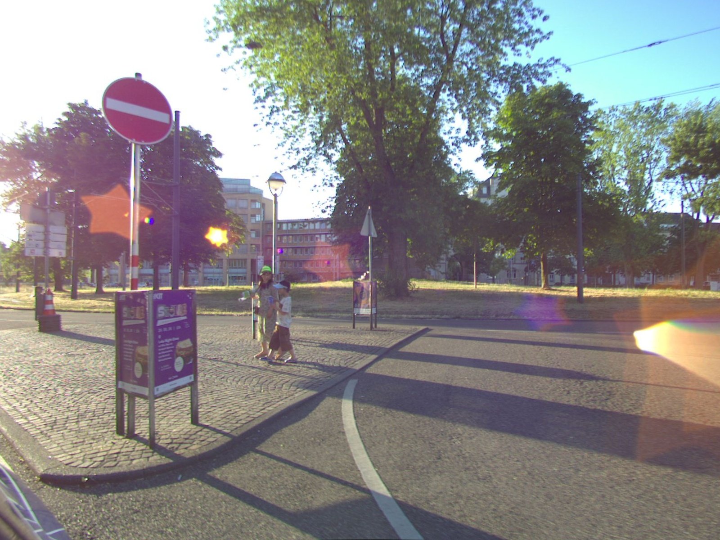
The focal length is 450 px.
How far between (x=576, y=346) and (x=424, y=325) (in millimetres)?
5890

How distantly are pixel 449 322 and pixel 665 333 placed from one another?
20.9 feet

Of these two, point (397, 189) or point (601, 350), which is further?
point (397, 189)

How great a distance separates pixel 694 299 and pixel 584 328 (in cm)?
1670

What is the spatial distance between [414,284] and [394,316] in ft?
22.2

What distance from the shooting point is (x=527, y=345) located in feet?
29.2

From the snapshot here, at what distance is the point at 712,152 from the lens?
29.9m

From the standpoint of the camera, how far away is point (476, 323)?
15222mm

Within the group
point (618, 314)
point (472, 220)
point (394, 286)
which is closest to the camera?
point (618, 314)

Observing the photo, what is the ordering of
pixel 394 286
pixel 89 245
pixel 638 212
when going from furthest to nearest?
pixel 638 212 → pixel 89 245 → pixel 394 286

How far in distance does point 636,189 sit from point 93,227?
179 ft

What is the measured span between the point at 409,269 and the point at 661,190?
153 feet

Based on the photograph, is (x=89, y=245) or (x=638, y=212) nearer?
(x=89, y=245)

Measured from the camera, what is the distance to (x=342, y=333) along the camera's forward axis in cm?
1120

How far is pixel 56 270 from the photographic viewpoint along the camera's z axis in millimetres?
44148

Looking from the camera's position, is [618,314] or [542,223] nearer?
[618,314]

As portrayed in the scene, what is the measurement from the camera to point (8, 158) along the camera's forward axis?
40.0m

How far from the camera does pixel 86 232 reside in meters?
37.1

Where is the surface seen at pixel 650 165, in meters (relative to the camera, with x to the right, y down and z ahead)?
(37.25, -13.02, 56.29)

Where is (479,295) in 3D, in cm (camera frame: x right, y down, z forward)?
(763, 159, 2830)

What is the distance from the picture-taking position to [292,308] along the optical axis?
737cm

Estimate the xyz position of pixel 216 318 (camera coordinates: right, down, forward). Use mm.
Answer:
(-5699, 1882, 18151)

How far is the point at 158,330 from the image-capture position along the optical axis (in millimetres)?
12728
